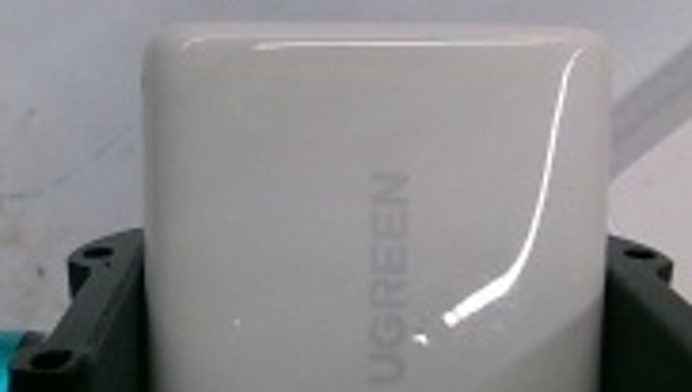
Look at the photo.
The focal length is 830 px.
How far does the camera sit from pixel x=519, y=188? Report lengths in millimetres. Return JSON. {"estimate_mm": 88}
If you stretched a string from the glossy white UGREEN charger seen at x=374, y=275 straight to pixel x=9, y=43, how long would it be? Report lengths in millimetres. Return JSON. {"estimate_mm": 159}
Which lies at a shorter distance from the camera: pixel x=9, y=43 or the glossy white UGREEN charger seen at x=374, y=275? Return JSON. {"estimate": "glossy white UGREEN charger seen at x=374, y=275"}
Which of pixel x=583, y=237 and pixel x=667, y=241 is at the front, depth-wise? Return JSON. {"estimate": "pixel x=583, y=237"}
